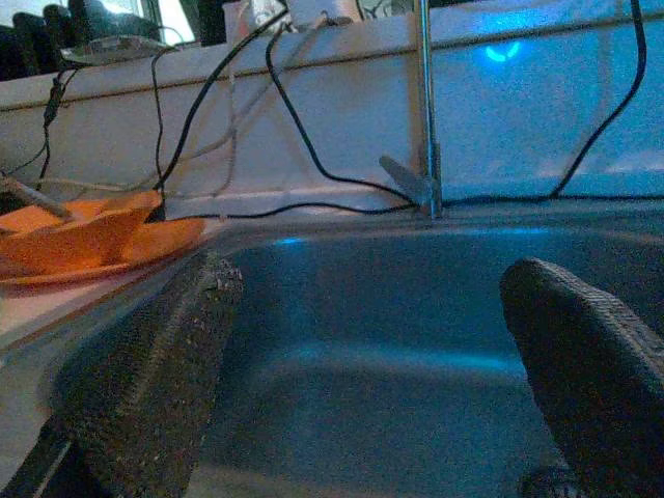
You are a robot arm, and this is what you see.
How far is the spot at (268, 92) from me, looking through this camera in centimetres? A rough figure will do. Say it as you would aloud.
Fifty-four centimetres.
Let me know the depth of the spot at (5, 446). Use centimetres. A rough figure will do. Say it as you would aloud.
Eighteen centimetres.
Camera-to-spot at (50, 157) range in centimetres? A rough figure will do. Say it as you would aloud.
Sixty-seven centimetres.
Judge whether the spot at (261, 24) lies more than 100 centimetres away from the camera. Reply YES or NO.
NO.
nearer the camera? the spot at (49, 57) or the spot at (582, 153)
The spot at (582, 153).
How far would I have to move to get from the spot at (634, 162) to the spot at (5, 446) in a straight line in centimetres? A rough figure will do. Say it as you would aloud.
Sixty centimetres.
I'd like to know the distance between the spot at (261, 24) and the spot at (50, 157). Use centimetres. A rough figure will do. Say it as you would aloud.
Forty-two centimetres.
